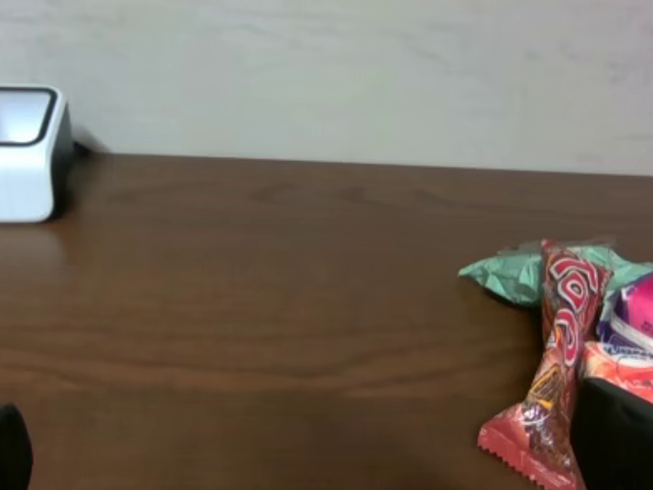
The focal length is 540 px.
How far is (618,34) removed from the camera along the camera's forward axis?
1.841 feet

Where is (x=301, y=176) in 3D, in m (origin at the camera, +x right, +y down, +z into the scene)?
(-0.027, -0.072, 0.569)

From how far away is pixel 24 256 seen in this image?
1.312 ft

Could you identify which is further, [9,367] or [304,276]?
[304,276]

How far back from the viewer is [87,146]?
55.9 cm

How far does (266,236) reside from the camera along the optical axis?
461 millimetres

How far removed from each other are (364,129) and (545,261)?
266 millimetres

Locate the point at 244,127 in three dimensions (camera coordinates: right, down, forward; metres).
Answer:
(-0.087, -0.123, 0.567)

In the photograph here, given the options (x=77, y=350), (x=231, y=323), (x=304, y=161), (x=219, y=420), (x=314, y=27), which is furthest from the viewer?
(x=304, y=161)

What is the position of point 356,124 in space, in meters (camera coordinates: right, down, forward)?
(0.031, -0.127, 0.578)

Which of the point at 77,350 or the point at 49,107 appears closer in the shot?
the point at 77,350

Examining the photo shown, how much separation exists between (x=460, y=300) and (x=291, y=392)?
160 mm

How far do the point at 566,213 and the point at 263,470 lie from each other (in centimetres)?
42.1

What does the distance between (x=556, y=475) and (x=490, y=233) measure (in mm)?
262

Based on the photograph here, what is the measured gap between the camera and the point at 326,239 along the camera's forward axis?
1.530 feet

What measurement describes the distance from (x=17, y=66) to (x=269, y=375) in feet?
1.356

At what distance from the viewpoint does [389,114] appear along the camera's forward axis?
0.576 m

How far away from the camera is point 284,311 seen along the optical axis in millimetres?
381

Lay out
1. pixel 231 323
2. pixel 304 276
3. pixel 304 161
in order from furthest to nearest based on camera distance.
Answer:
pixel 304 161, pixel 304 276, pixel 231 323

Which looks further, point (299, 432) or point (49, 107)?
point (49, 107)

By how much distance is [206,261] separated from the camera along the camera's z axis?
16.54 inches

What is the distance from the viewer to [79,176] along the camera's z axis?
52.0cm

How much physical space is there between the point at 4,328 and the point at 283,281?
19.3 centimetres
